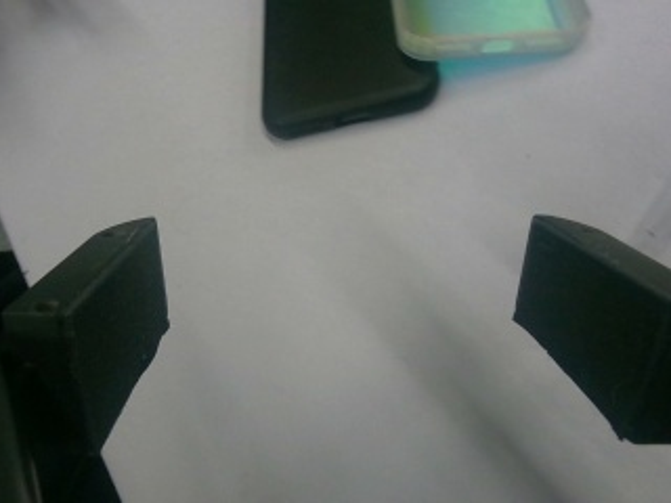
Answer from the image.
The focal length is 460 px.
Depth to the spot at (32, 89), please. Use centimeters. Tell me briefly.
In this image, the depth of the spot at (32, 89) is roughly 27.1 centimeters.
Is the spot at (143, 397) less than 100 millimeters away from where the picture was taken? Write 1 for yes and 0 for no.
0
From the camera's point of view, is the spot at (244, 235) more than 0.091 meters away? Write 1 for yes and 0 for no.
1
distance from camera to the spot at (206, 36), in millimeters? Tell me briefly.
The spot at (206, 36) appears at a camera distance of 244 millimeters.
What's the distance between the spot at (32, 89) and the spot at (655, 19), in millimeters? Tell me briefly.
A string stretched from the spot at (32, 89) to the spot at (655, 19) would measure 322 millimeters.
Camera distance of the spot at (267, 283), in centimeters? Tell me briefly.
The camera is separated from the spot at (267, 283) by 17.0 centimeters.
